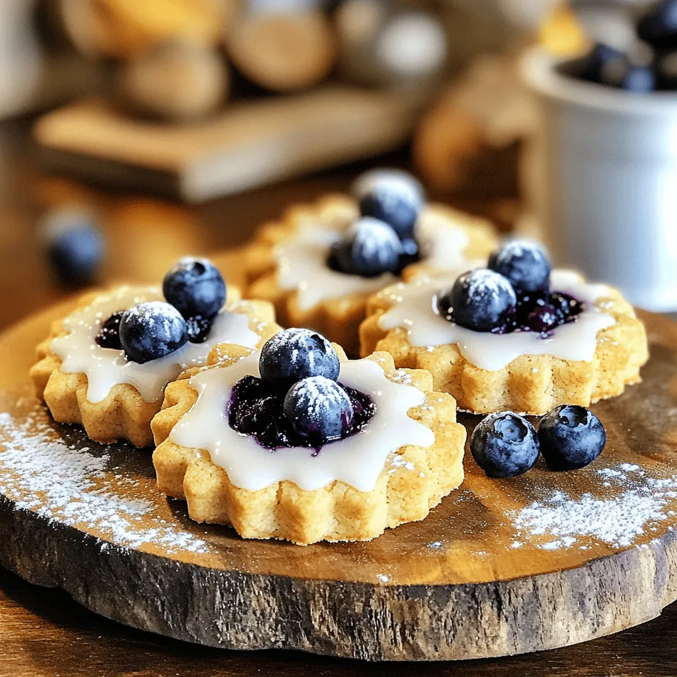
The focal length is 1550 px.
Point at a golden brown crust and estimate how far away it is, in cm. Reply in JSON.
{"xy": [325, 504], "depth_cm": 30.8}
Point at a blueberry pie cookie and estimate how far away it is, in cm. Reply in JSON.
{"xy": [306, 443], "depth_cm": 31.3}
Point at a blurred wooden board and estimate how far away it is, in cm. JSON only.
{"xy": [226, 141], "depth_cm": 65.0}
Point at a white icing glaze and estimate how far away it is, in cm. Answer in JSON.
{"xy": [301, 460], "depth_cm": 31.1}
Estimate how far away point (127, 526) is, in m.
0.32
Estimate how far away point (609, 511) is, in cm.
31.9
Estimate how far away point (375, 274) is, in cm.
40.6
